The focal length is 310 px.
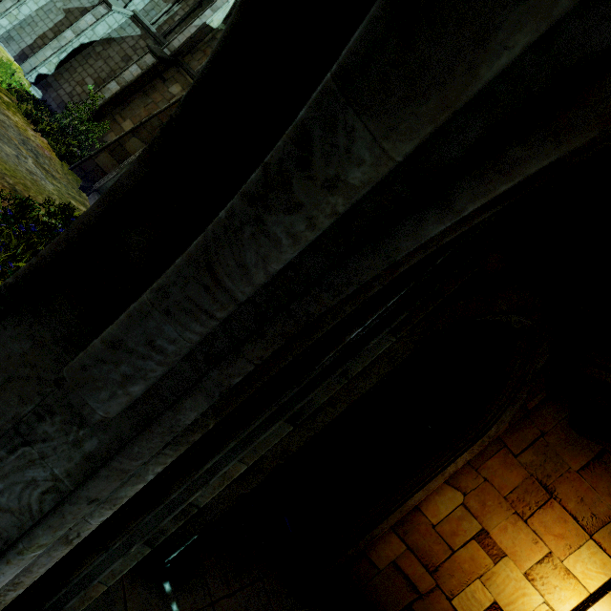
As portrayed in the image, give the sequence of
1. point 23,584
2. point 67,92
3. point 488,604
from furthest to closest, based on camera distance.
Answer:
point 67,92 > point 488,604 > point 23,584

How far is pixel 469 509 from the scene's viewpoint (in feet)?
18.0

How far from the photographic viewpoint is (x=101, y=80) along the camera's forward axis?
13461 mm

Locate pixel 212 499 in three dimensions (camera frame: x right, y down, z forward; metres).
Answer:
(-1.00, 2.09, 3.29)

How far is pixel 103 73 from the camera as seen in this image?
13.5 metres

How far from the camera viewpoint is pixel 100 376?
27.5 inches

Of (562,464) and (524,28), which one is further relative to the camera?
(562,464)

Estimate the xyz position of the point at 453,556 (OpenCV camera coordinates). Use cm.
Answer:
(265, 448, 546)

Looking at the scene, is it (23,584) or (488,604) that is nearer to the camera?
(23,584)

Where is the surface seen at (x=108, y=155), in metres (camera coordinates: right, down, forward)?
(-6.88, -5.25, 10.66)

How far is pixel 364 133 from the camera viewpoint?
0.43m

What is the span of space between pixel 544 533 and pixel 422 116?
24.9 feet

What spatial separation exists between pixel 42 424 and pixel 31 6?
23.1m

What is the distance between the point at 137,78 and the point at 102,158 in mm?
4864

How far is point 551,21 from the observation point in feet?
0.99

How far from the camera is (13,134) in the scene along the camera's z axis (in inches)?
340

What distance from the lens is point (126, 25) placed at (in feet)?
45.7

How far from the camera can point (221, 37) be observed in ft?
1.77

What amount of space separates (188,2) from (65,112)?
24.2 ft

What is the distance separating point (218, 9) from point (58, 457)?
59.1ft

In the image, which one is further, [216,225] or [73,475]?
[73,475]

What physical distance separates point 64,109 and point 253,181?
1845 cm

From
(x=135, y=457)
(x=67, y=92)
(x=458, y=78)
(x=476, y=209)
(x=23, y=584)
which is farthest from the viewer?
(x=67, y=92)
